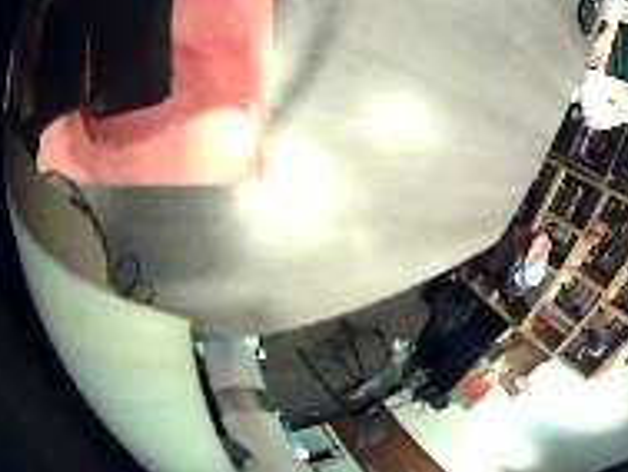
**Question:** What distance is pixel (569, 187) from the camera at (cm)?
**Answer:** 119.9

**Question:** What depth does the camera see pixel (323, 98) at (cm)?
**Answer:** 19.3

**Question:** What is the distance between pixel (589, 300) and pixel (247, 8), measured point to point (cm)?
**Answer:** 235.6

**Question:** Say whether pixel (337, 108) is located less than 40 centimeters from the camera that shot this.
**Answer:** Yes

**Question:** Tell me how far into the scene pixel (314, 88) sits, measured from the camera. I need it in cm.
**Answer:** 18.6

**Question:** what depth is pixel (613, 101) at
I need it in cm.
**Answer:** 32.9

